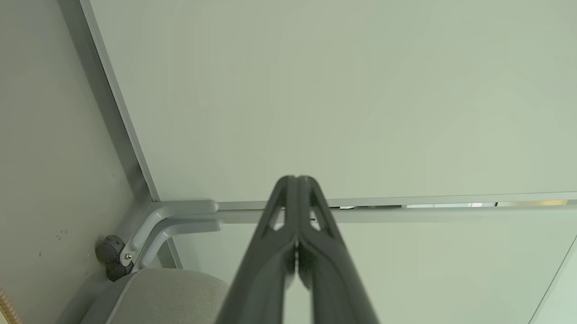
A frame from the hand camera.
the point at (520, 306) distance from viewpoint ... 42.1 inches
greater camera distance (the point at (575, 309), the point at (326, 61)) ... the point at (575, 309)
greater camera distance (the point at (94, 289), the point at (392, 254)) ... the point at (392, 254)
3D dist the point at (575, 270) to the point at (326, 61) ... 38.7 inches
depth reading for the point at (465, 150) ... 33.4 inches
sensor-to-point at (575, 270) distance ... 38.4 inches
